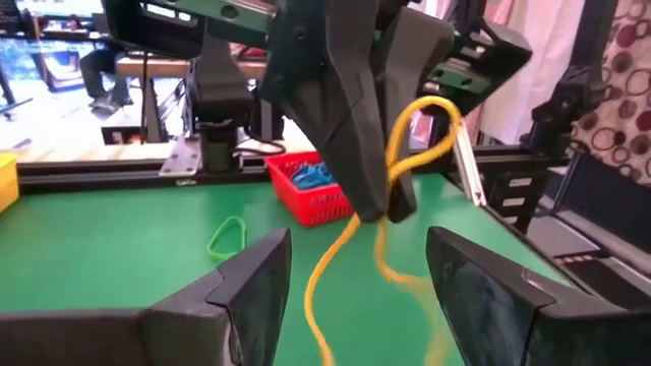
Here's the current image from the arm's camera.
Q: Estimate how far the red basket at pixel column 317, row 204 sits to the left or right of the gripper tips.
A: left by 0.024 m
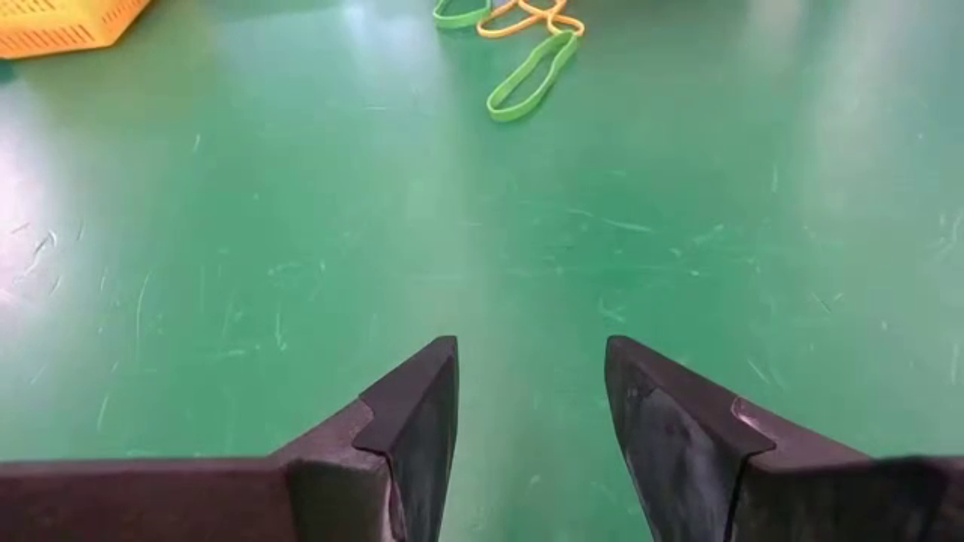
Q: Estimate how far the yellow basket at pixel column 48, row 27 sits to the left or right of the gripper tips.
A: left by 0.320 m
